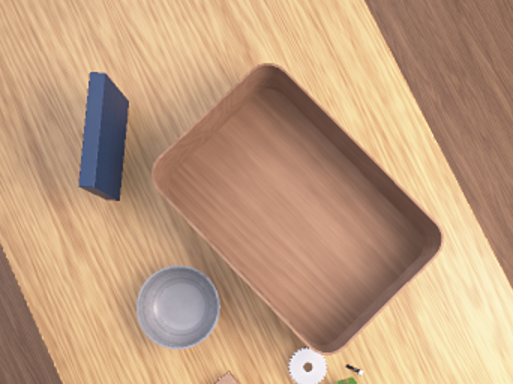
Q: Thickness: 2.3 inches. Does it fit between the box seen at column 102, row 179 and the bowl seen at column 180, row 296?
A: yes
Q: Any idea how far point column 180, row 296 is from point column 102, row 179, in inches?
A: 7.6 inches
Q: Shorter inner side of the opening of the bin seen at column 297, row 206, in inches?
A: 8.6 inches
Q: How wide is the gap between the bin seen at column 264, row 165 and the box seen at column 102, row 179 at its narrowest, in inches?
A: 2.5 inches
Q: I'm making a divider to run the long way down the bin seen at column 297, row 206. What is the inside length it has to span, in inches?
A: 13.0 inches
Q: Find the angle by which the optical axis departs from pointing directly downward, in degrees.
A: 9 deg
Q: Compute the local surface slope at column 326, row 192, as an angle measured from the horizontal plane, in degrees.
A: 0 deg
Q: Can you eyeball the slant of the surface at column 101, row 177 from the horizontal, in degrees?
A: 88 deg
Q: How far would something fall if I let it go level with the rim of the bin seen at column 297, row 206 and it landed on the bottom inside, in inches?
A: 3.7 inches
